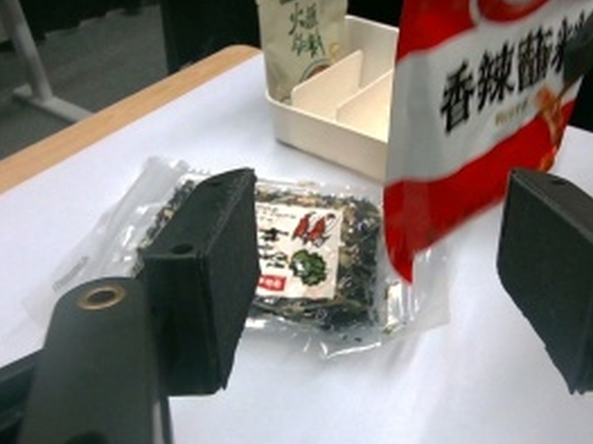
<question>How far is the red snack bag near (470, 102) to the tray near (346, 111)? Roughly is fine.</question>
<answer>0.25 meters.</answer>
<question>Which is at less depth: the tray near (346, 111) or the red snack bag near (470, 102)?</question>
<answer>The red snack bag.</answer>
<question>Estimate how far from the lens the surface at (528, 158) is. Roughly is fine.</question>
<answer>0.25 meters.</answer>
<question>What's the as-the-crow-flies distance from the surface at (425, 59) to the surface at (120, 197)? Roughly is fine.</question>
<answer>0.33 meters.</answer>
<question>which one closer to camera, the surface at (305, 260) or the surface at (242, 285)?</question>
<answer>The surface at (242, 285).</answer>
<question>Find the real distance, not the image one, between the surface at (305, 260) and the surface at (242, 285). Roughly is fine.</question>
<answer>0.26 meters.</answer>
